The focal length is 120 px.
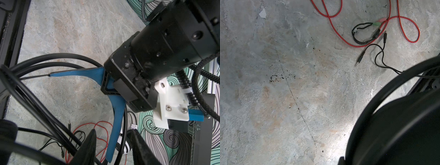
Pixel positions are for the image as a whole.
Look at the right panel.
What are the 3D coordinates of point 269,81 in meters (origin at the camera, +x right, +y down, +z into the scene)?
(-0.138, 0.001, 0.305)

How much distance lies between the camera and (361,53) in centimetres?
32.4

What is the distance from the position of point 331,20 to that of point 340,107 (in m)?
0.210

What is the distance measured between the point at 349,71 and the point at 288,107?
17.2 cm

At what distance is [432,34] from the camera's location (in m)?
0.350

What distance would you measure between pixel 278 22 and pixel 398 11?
32.2 centimetres

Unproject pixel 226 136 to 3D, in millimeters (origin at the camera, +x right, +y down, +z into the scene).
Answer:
(-223, 112, 291)

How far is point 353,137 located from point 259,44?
31.1 centimetres

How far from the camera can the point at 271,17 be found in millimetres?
315

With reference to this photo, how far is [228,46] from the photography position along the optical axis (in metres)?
0.304

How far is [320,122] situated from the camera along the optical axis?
0.307 metres

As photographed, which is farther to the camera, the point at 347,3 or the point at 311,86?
the point at 347,3

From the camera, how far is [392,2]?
344 mm

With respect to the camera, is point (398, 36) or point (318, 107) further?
point (398, 36)

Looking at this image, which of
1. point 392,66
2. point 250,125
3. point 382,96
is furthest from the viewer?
point 392,66

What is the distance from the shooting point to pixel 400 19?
0.343 m

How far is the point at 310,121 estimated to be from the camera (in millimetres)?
305
